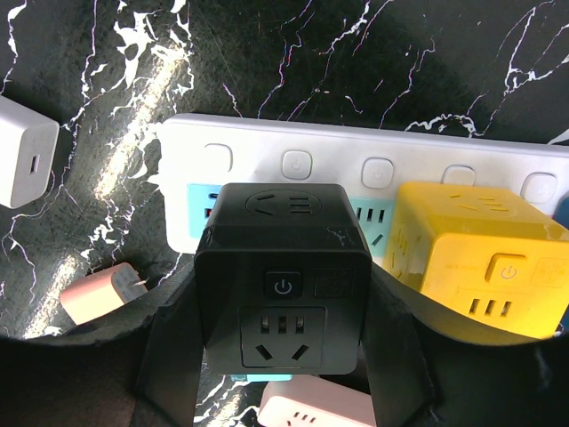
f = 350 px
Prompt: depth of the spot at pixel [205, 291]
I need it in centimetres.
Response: About 11.8 centimetres.

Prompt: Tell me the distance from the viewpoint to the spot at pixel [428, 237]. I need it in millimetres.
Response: About 140 millimetres.

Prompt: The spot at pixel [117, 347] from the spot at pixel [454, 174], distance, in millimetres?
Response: About 173 millimetres.

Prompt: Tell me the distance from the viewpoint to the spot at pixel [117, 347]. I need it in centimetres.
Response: About 6.5 centimetres.

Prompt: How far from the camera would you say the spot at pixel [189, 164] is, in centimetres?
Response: About 18.6 centimetres.

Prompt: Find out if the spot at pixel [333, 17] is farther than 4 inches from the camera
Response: Yes.

